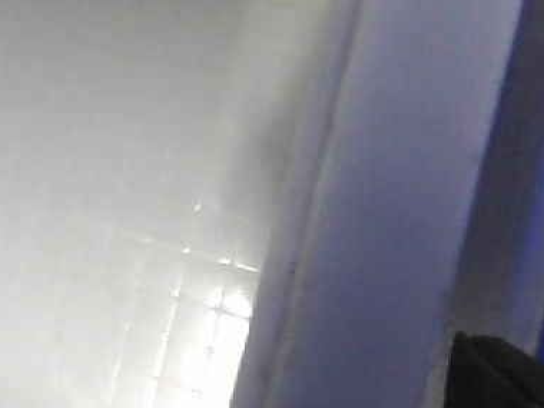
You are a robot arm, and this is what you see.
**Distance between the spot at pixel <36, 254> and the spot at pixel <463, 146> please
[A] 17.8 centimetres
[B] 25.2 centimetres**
[B] 25.2 centimetres

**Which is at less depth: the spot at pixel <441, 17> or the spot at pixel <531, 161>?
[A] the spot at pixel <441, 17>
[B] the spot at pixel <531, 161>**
[A] the spot at pixel <441, 17>

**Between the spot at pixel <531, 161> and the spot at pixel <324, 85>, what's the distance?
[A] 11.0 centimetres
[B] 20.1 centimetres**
[B] 20.1 centimetres

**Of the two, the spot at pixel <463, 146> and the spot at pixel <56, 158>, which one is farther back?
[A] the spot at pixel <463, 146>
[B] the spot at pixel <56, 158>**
[B] the spot at pixel <56, 158>

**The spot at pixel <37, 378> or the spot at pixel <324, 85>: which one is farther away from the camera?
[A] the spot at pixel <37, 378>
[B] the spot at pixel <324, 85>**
[A] the spot at pixel <37, 378>

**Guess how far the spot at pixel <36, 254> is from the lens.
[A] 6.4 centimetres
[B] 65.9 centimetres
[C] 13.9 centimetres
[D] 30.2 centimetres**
[D] 30.2 centimetres

